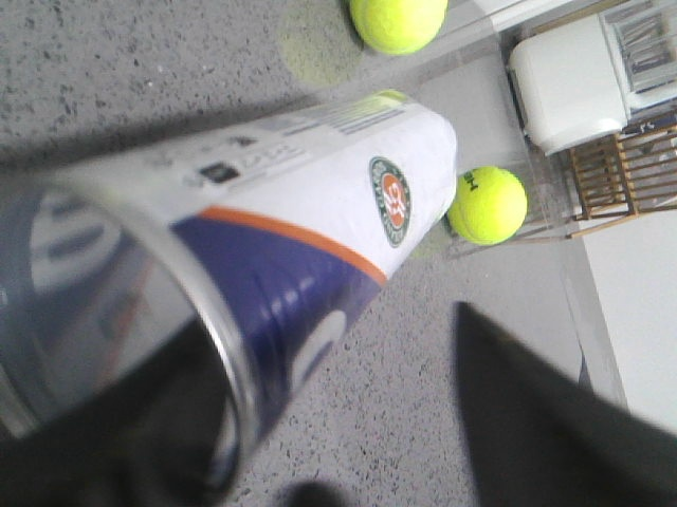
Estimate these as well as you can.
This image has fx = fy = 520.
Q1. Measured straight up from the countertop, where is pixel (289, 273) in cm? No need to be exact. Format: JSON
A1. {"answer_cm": 7}

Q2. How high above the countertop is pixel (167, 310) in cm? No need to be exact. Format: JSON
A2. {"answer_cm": 4}

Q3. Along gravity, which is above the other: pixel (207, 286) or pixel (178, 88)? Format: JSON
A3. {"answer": "pixel (207, 286)"}

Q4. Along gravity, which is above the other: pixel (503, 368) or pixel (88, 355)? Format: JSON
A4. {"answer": "pixel (503, 368)"}

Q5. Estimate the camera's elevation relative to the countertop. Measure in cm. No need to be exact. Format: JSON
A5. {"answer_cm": 13}

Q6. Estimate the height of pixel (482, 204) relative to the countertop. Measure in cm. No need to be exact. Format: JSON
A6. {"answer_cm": 4}

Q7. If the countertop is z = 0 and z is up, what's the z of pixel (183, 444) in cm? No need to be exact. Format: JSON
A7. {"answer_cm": 6}

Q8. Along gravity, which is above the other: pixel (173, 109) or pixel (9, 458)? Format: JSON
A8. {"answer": "pixel (9, 458)"}

